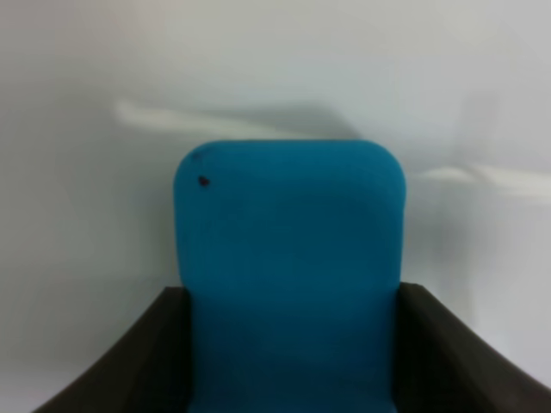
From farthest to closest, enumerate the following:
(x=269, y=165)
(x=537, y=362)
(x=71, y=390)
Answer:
(x=537, y=362), (x=269, y=165), (x=71, y=390)

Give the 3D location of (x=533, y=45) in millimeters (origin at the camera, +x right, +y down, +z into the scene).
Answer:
(66, -42, 133)

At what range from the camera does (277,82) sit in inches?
5.20

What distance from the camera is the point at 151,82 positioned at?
0.430ft

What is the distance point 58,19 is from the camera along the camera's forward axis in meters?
0.129

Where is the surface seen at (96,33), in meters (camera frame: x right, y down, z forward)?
(-0.044, -0.044, 0.129)

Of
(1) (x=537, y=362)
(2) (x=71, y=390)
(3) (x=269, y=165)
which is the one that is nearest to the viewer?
(2) (x=71, y=390)

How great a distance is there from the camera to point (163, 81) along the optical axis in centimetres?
13.1

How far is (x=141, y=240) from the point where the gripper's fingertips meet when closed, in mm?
48

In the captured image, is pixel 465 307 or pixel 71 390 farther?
pixel 465 307

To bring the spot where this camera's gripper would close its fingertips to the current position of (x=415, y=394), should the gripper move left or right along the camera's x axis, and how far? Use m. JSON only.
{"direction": "right", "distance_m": 0.023}

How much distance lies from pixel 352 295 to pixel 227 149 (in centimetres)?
4.2

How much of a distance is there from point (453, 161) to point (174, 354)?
0.280ft

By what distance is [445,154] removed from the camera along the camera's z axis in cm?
13.6

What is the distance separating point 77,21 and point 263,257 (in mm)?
75

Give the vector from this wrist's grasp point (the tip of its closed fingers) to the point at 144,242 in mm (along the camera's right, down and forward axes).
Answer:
(-39, -22, 17)

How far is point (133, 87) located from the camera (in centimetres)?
13.1

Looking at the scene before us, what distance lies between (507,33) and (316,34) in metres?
0.049

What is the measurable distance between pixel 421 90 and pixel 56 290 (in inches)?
4.26

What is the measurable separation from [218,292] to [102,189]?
0.147 ft

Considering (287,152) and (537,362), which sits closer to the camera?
(287,152)

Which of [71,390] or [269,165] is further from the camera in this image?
[269,165]

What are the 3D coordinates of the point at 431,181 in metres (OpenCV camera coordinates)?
(0.041, -0.008, 0.137)

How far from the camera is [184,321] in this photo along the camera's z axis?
0.108m

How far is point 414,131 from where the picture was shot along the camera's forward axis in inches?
5.31

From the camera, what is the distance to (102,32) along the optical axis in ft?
0.425
